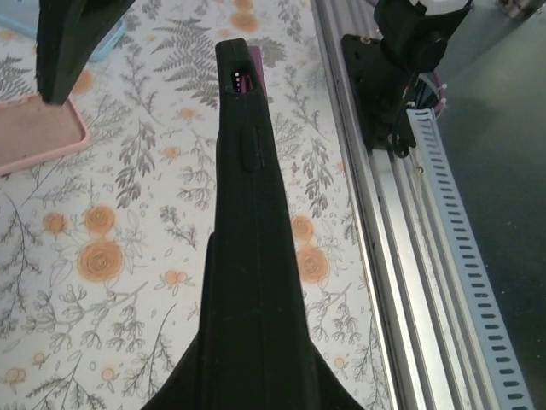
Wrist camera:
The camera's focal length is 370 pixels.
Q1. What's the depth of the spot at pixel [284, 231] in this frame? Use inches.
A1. 3

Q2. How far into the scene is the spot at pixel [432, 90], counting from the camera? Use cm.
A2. 54

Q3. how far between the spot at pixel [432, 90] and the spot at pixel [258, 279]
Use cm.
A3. 56

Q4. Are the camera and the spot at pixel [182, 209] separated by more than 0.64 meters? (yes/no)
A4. no

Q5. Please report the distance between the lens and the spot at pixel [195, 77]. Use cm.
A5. 45

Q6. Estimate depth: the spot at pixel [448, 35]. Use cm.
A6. 41

